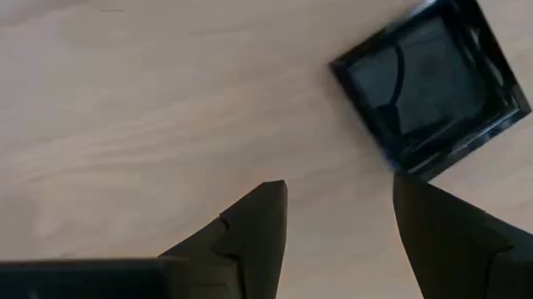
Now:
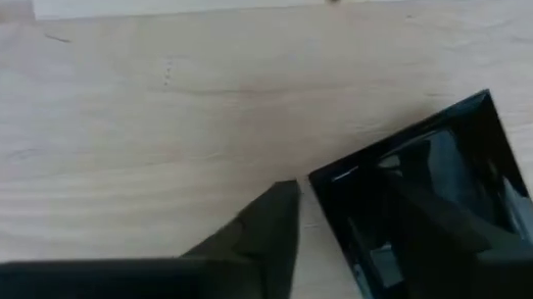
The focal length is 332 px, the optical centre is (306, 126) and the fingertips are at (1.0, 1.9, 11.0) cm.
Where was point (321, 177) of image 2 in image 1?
[339, 65]
